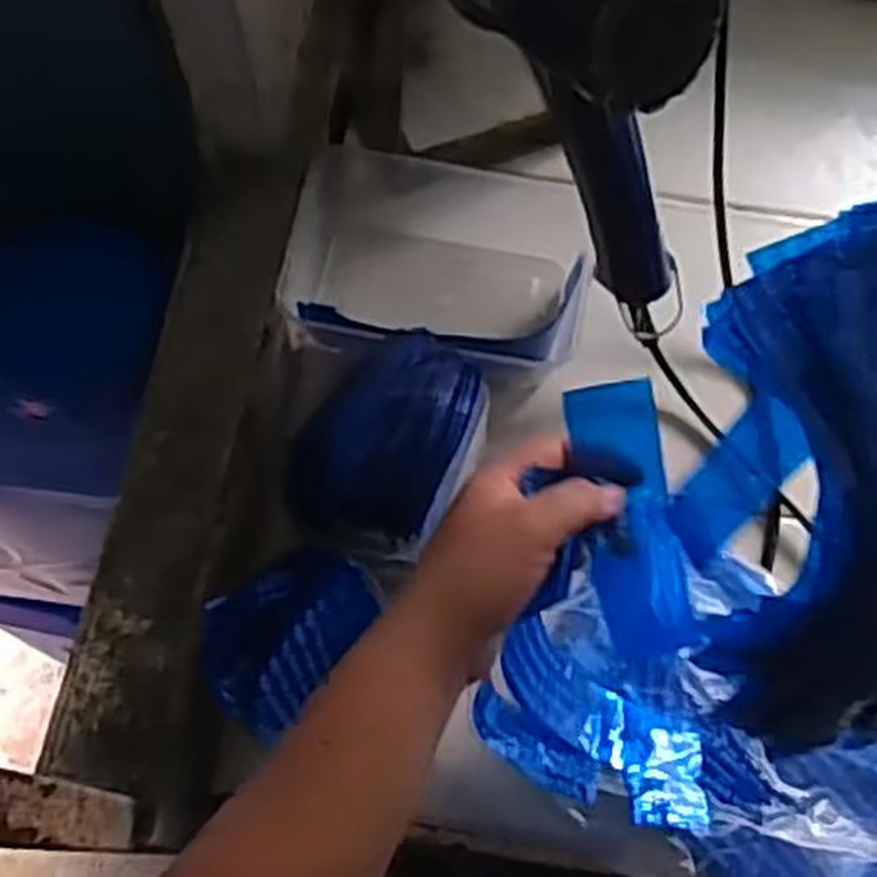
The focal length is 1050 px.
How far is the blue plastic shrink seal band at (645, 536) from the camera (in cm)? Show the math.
Edges: (603, 384), (654, 665)
Real span ≈ 12.3 cm
Span in the image = √((654 - 603)² + (665 - 384)²) = 286 px
Distance from the camera = focal length · real span / span in the image = 1050 · 12.3 / 286 = 45.2 cm
